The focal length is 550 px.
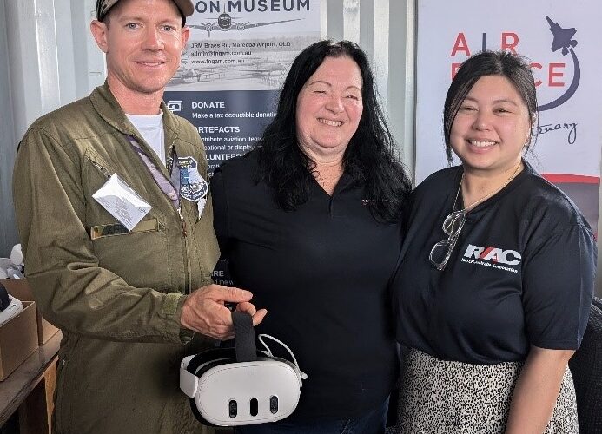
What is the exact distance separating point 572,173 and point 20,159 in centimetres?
220

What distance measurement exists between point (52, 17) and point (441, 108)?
1.74m

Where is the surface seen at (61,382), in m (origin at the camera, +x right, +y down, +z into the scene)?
(-0.62, 0.43, 1.44)

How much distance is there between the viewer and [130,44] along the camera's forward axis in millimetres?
1392

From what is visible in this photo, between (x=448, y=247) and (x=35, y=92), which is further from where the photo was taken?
(x=35, y=92)

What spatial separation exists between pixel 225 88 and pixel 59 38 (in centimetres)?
76

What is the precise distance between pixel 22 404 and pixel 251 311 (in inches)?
56.0

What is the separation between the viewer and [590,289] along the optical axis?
4.09 feet

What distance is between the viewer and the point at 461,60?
2430 mm

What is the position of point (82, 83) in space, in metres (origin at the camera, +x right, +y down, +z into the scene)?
(-0.98, -0.60, 2.49)

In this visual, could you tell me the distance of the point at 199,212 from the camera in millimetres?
1490

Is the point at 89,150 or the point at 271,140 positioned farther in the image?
the point at 271,140

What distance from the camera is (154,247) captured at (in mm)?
1390

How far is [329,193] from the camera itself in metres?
1.57

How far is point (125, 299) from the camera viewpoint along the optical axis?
124cm

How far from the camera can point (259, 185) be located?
1562 mm

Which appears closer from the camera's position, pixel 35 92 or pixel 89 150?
pixel 89 150

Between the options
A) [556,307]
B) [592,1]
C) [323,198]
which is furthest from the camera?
[592,1]

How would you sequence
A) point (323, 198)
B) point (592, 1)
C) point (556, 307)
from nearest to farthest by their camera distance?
point (556, 307)
point (323, 198)
point (592, 1)

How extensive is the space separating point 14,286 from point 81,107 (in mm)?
1077

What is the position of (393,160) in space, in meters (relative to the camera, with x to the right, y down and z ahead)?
(0.29, -0.18, 1.76)

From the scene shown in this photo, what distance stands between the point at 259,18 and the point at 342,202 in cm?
121

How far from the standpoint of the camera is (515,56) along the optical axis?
1390mm
